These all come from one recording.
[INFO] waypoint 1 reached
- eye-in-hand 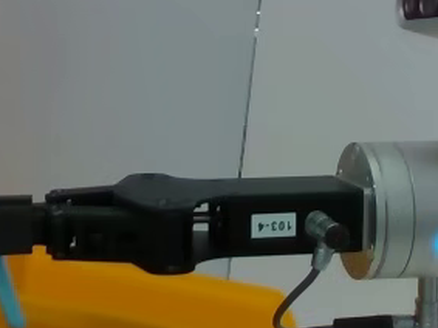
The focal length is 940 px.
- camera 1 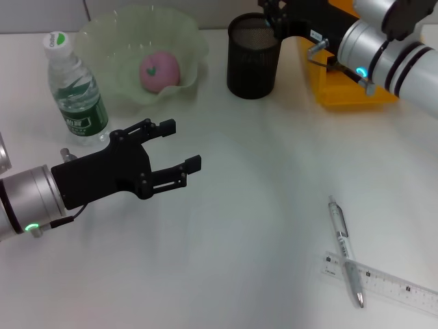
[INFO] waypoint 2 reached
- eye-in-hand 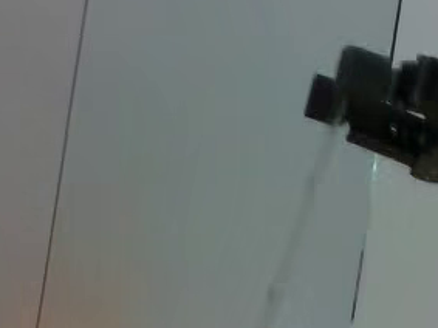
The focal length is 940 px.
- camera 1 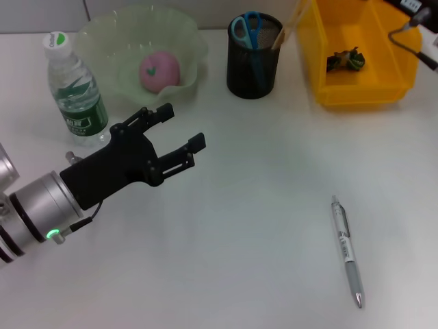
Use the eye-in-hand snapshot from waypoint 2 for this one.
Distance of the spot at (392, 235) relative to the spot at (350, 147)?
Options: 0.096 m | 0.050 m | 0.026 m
0.096 m
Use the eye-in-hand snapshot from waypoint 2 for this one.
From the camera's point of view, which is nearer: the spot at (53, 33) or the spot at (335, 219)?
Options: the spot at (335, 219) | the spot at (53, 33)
the spot at (53, 33)
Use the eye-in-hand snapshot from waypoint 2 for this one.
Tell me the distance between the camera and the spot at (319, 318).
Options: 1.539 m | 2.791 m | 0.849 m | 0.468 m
0.849 m
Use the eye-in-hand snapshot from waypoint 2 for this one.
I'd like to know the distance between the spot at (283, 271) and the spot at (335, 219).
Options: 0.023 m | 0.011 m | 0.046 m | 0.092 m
0.092 m
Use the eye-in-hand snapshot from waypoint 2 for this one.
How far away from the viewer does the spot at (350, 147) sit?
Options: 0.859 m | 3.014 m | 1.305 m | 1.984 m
0.859 m
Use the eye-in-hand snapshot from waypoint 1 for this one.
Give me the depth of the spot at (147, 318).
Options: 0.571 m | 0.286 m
0.571 m
